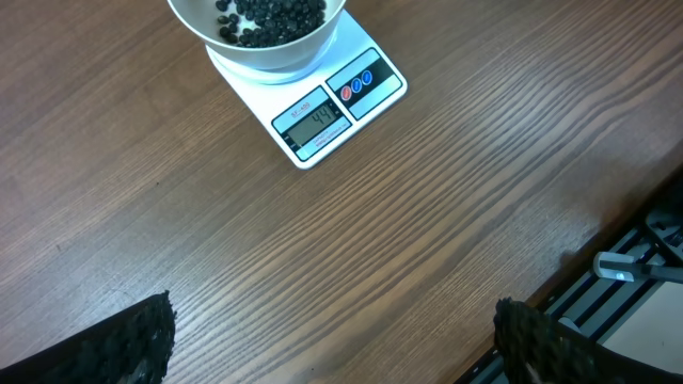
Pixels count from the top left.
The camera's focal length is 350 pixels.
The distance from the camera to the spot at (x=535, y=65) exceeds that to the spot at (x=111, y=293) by 5.6 cm.
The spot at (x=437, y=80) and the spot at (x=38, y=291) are 47.4 cm apart.
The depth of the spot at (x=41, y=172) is 36.5 cm.
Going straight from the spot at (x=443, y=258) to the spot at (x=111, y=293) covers 34.0 cm.
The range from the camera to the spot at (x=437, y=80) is 39.5 cm.
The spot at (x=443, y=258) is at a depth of 36.2 cm.
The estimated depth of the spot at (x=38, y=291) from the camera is 34.4 cm.
